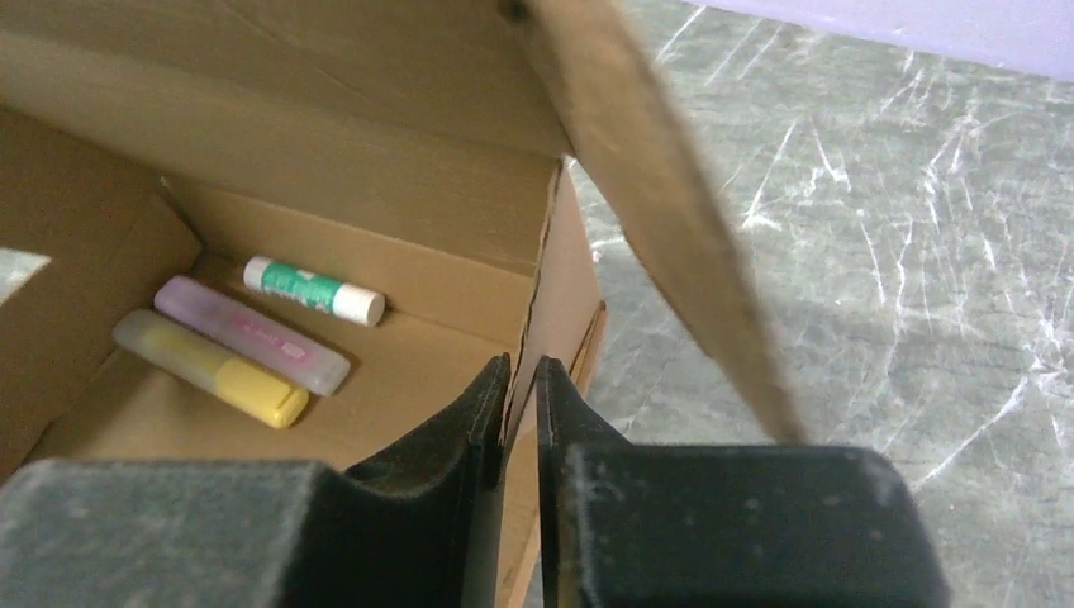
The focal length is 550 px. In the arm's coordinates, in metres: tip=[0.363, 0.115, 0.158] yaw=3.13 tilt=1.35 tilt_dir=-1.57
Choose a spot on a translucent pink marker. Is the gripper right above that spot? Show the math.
Translucent pink marker: pixel (199, 307)
Spot straight below the gripper: (544, 472)
Offset right in the picture ≈ -0.193 m
Offset up in the picture ≈ 0.085 m
Picture right, in the arm's axes = (cos(yaw), sin(yaw)) = (cos(3.13), sin(3.13)) = (-1.000, 0.012)
Picture up, in the arm's axes = (-sin(yaw), cos(yaw)) = (-0.012, -1.000)
Move = offset right × picture right + offset up × picture up = -0.193 × (-1.000, 0.012) + 0.085 × (-0.012, -1.000) = (0.192, -0.087) m
Goal = tip + move = (0.363, 0.115) + (0.192, -0.087) = (0.555, 0.028) m
Length of the move = √(0.192² + (-0.087)²) = 0.211 m
Lined up (within 0.02 m)? 0.211 ≥ 0.02, so no
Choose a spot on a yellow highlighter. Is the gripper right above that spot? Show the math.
Yellow highlighter: pixel (188, 355)
Spot straight below the gripper: (544, 472)
Offset right in the picture ≈ -0.192 m
Offset up in the picture ≈ 0.057 m
Picture right, in the arm's axes = (cos(yaw), sin(yaw)) = (cos(3.13), sin(3.13)) = (-1.000, 0.012)
Picture up, in the arm's axes = (-sin(yaw), cos(yaw)) = (-0.012, -1.000)
Move = offset right × picture right + offset up × picture up = -0.192 × (-1.000, 0.012) + 0.057 × (-0.012, -1.000) = (0.191, -0.059) m
Goal = tip + move = (0.363, 0.115) + (0.191, -0.059) = (0.554, 0.056) m
Length of the move = √(0.191² + (-0.059)²) = 0.200 m
Lined up (within 0.02 m)? 0.200 ≥ 0.02, so no
